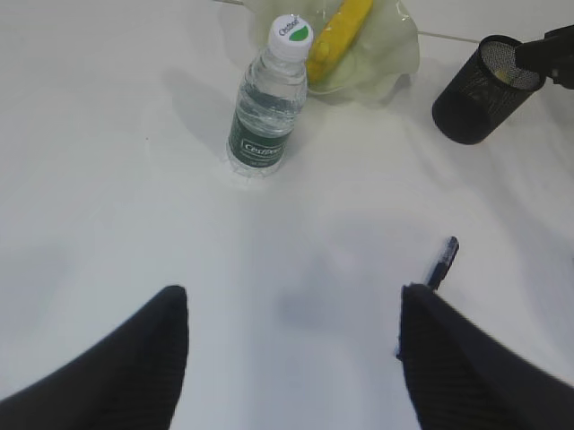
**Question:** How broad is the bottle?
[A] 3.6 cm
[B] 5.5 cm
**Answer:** B

